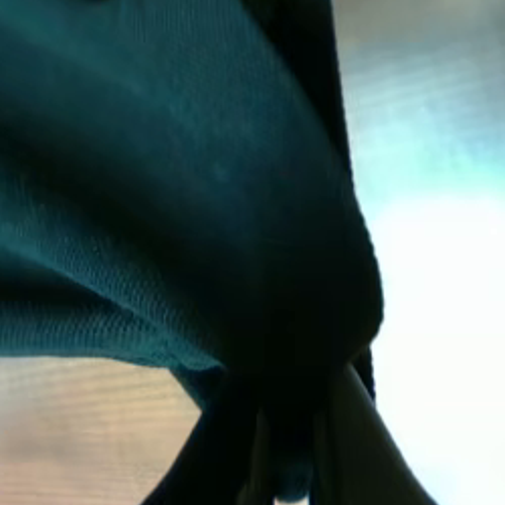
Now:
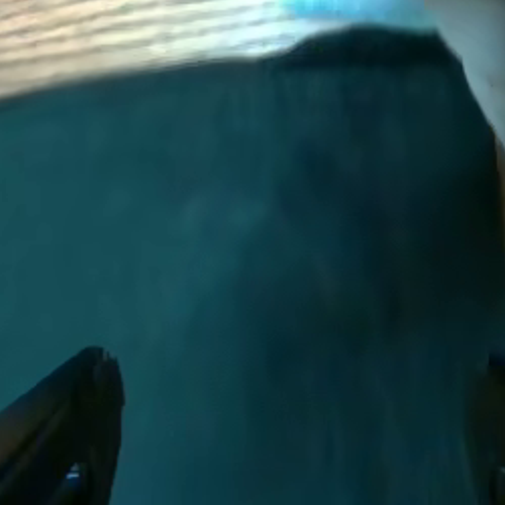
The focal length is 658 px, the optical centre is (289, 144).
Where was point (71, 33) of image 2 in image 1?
out of view
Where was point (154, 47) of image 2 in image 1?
out of view
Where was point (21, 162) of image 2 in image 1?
out of view
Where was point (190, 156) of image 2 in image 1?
out of view
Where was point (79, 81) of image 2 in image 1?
out of view
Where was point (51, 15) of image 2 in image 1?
out of view
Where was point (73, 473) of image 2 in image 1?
on the gripper
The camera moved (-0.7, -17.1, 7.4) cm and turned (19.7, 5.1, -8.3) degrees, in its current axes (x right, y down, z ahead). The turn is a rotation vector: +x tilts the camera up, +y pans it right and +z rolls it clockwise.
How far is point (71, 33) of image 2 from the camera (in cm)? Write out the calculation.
Match in image 1: out of view, so can't triangulate
Estimated depth ~ 14.9 cm
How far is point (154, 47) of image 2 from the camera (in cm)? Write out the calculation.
Match in image 1: out of view, so can't triangulate
Estimated depth ~ 14.4 cm
